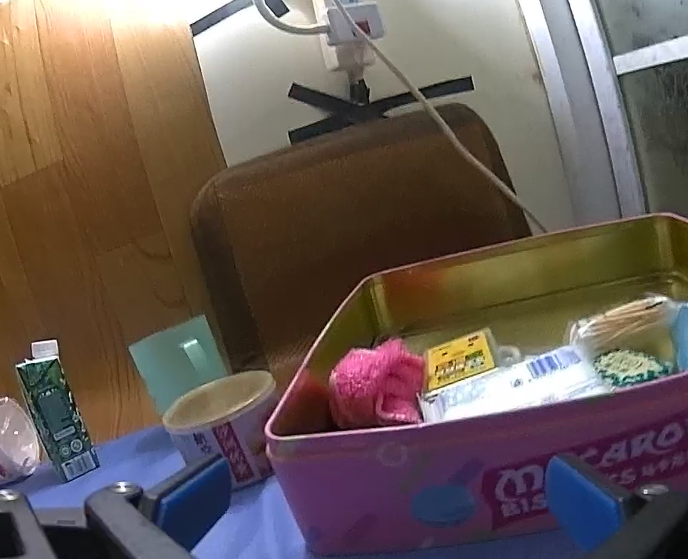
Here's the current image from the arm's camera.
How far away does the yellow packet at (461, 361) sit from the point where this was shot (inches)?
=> 13.5
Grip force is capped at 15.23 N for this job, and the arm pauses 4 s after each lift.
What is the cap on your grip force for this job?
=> 15.23 N
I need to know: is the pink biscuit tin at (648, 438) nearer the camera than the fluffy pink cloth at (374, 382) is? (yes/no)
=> Yes.
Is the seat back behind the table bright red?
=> No, it's brown.
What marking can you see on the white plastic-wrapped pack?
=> It has a barcode printed in dark lines on it.
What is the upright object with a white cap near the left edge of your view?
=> A green drink carton
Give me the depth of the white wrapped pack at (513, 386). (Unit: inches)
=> 10.7
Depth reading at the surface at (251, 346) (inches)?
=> 21.9
